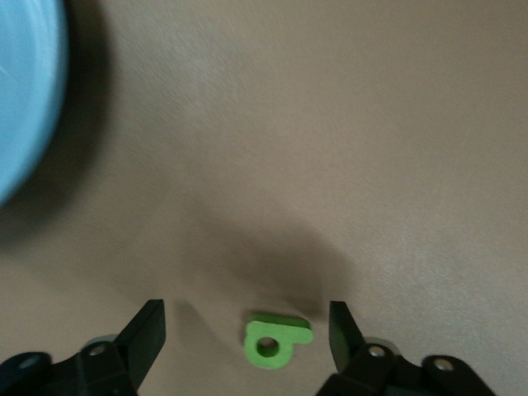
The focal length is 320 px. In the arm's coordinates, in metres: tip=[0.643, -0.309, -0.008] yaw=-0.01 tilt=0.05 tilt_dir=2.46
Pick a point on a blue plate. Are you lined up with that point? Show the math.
Blue plate: at (34, 33)
Going straight down, the gripper lands at: (246, 322)
Offset right in the image ≈ -0.092 m
Offset up in the image ≈ 0.142 m
Image right, in the arm's axes = (cos(yaw), sin(yaw)) = (cos(-0.01), sin(-0.01)) = (1.000, -0.010)
Image up, in the arm's axes = (-sin(yaw), cos(yaw)) = (0.010, 1.000)
Move = offset right × image right + offset up × image up = -0.092 × (1.000, -0.010) + 0.142 × (0.010, 1.000) = (-0.091, 0.143) m
Goal = tip + move = (0.643, -0.309) + (-0.091, 0.143) = (0.552, -0.166) m
Distance to move = √((-0.091)² + 0.143²) = 0.169 m
Lined up (within 0.02 m)? 0.169 ≥ 0.02, so no
